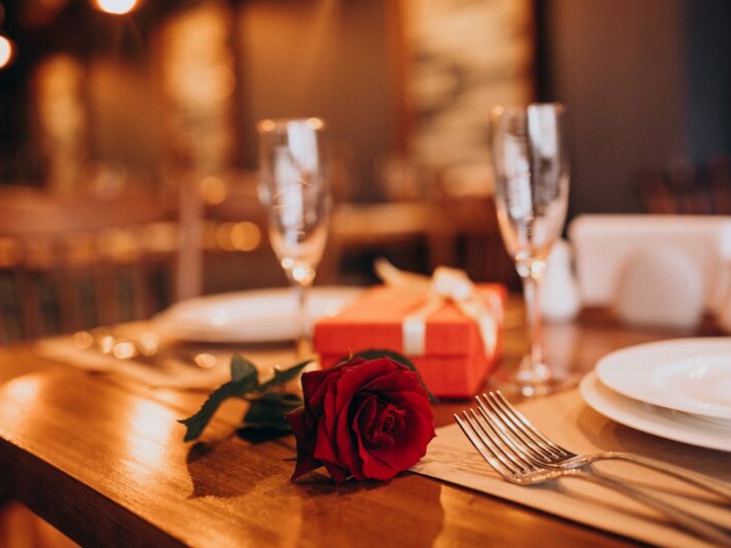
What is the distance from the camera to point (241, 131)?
6369 mm

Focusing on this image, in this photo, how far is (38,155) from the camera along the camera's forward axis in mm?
9800

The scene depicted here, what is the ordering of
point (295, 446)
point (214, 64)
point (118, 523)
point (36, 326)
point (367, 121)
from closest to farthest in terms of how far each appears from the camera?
point (118, 523), point (295, 446), point (36, 326), point (367, 121), point (214, 64)

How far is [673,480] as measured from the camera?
0.49 m

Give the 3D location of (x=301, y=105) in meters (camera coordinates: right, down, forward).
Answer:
(-0.47, -1.24, 5.80)

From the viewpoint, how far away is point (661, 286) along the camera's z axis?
102cm

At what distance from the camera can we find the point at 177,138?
7238mm

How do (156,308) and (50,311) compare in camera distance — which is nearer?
(156,308)

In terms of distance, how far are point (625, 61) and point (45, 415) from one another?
11.5 ft

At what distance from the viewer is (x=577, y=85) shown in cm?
392

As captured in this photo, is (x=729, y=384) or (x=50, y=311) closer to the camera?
(x=729, y=384)

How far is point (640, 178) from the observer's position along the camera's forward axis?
329 cm

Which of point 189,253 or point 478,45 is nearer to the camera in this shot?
point 189,253

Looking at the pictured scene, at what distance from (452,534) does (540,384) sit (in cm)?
34

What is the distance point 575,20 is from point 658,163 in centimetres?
84

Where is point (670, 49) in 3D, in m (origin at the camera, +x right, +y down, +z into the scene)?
(1.37, -1.01, 3.51)

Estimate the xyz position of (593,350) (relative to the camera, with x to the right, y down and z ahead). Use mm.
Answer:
(266, 90, 914)

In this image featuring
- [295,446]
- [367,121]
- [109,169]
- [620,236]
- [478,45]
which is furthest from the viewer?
[109,169]

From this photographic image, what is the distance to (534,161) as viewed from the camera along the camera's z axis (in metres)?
0.74

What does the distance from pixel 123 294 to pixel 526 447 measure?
2494mm

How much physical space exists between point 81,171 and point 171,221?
8.36m

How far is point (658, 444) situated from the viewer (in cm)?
56

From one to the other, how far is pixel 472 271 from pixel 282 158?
2244 mm
